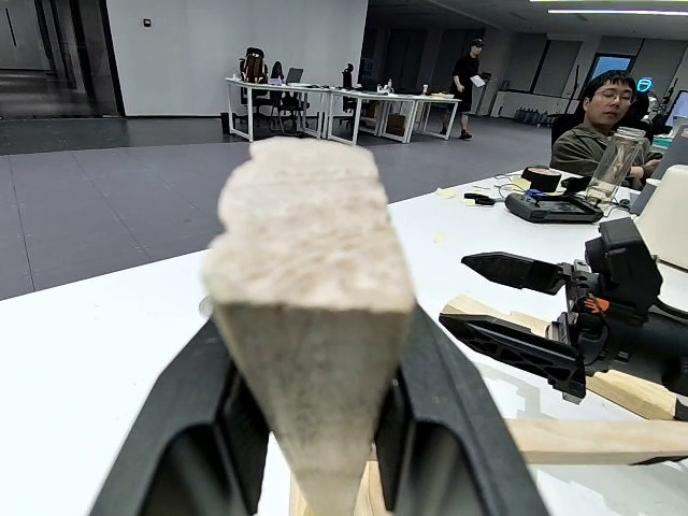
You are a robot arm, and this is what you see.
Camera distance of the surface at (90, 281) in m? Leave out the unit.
0.373
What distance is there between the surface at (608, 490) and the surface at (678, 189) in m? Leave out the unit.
0.643
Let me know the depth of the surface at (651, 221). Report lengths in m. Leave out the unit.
0.633
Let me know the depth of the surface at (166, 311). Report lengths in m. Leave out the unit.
0.348
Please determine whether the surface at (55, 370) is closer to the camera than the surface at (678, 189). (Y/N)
Y
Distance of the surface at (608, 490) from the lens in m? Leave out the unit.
0.234
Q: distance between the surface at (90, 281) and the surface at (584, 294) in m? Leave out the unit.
0.481
